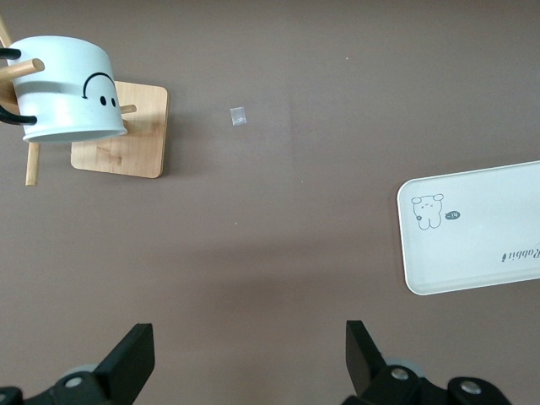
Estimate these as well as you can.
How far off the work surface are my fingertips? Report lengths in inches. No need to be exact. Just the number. 17
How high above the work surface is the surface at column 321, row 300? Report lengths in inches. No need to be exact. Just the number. 0
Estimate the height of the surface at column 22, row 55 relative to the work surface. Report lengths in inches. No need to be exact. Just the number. 11
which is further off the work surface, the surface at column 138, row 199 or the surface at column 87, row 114 surface at column 87, row 114
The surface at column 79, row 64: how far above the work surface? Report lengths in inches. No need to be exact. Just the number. 11
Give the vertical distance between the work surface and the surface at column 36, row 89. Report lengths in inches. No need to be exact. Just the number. 11
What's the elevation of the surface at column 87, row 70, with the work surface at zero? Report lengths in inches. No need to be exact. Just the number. 11
